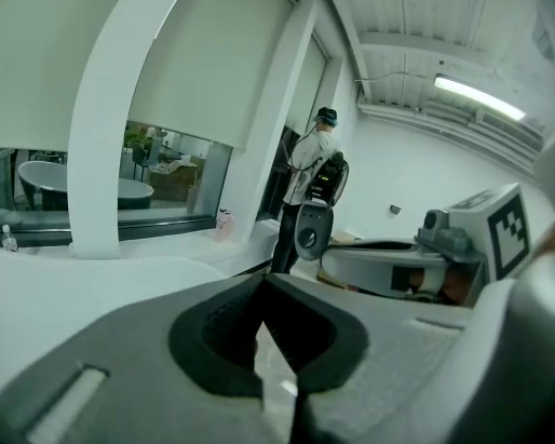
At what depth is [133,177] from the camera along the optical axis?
77.8 cm

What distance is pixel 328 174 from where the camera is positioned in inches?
46.47

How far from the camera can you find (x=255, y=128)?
1.061 meters

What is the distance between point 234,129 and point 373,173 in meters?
2.687

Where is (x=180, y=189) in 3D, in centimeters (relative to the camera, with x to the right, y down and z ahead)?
(-72.6, -23.0, 108.7)

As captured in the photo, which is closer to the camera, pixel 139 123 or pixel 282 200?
pixel 139 123

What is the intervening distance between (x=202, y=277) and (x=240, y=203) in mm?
625

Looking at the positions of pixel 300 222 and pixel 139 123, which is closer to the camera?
pixel 139 123

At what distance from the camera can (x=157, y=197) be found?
0.966 m

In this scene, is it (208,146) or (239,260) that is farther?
(239,260)

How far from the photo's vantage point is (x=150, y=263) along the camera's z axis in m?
0.654

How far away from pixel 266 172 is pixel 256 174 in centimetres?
7.5

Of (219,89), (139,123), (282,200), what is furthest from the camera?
(282,200)

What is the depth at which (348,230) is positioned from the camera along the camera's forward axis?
120.41 inches

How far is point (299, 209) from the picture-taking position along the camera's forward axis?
4.026ft

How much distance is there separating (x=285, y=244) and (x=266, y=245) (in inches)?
10.37

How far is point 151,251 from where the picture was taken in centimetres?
83.4

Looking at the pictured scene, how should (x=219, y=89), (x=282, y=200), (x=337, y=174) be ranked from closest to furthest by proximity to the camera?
1. (x=219, y=89)
2. (x=337, y=174)
3. (x=282, y=200)

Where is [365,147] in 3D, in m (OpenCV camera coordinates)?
(1.662, -1.335, 2.650)

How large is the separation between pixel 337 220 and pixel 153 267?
3.045 m

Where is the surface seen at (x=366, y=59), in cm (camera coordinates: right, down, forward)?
(125.6, -209.3, 140.3)

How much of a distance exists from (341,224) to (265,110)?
2.641 metres

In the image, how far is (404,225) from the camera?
8.500 feet
